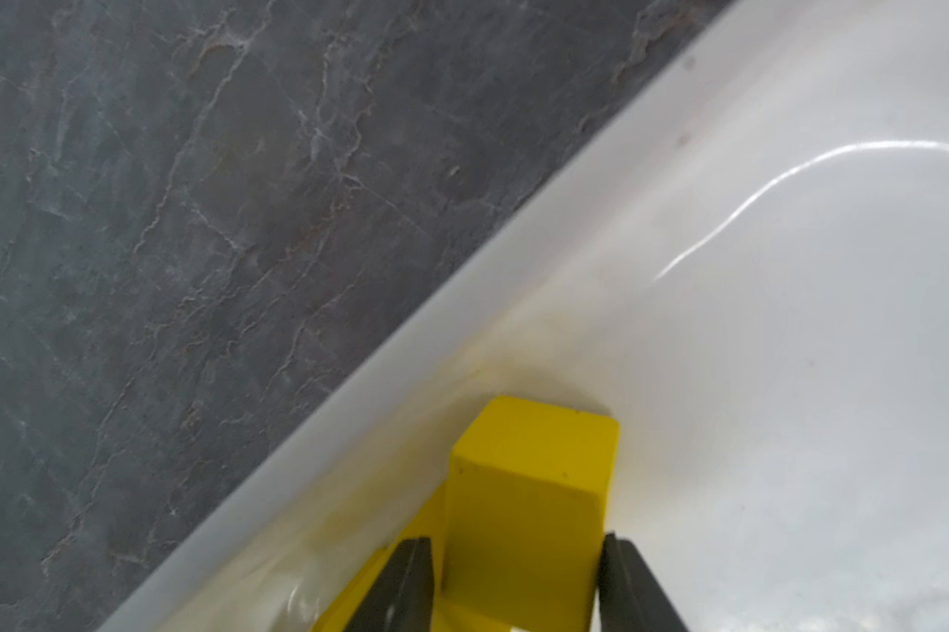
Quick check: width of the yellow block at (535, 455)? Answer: Around 2.8 centimetres, I'd say.
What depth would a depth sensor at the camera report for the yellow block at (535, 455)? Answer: 9.2 centimetres.
